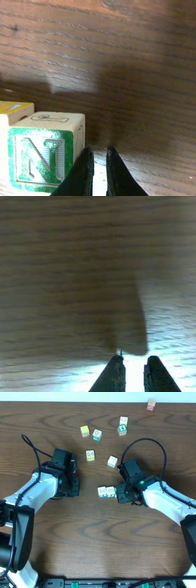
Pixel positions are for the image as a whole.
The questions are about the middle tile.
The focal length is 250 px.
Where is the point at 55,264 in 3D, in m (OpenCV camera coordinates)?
(-0.015, -0.011, 0.093)

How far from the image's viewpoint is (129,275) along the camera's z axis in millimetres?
94

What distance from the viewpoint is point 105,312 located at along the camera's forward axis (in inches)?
3.86

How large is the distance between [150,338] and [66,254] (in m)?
0.048

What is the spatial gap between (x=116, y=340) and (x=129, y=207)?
0.171 feet

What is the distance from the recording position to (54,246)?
9.1cm

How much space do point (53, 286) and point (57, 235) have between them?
0.019 metres

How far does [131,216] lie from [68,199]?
0.023 meters

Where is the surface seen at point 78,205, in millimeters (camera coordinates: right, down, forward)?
(-7, -31, 87)

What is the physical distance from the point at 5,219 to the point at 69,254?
0.024 meters

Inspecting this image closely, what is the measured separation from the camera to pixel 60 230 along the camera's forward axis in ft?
0.293

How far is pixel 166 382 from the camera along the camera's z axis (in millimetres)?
69

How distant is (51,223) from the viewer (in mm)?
89

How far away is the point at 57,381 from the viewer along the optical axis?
106 mm

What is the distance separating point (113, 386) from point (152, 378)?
0.041 ft

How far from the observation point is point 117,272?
0.094 meters

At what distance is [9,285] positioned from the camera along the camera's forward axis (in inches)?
3.72

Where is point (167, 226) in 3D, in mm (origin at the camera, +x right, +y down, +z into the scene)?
(26, -25, 89)
